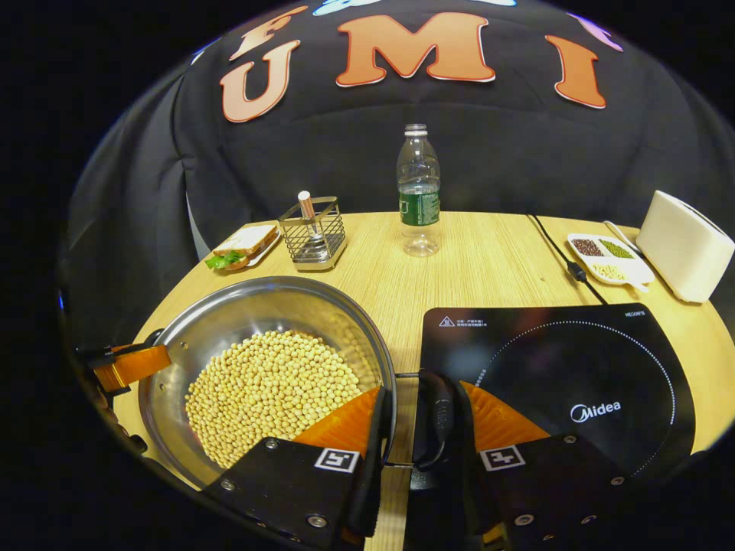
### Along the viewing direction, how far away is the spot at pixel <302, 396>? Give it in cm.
19.5 cm

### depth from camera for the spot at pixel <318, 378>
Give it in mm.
209 mm

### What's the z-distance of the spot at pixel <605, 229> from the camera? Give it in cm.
37.2 cm

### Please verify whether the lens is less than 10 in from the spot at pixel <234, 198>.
no

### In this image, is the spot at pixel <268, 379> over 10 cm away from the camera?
yes

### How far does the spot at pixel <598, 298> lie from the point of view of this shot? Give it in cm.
19.9 cm

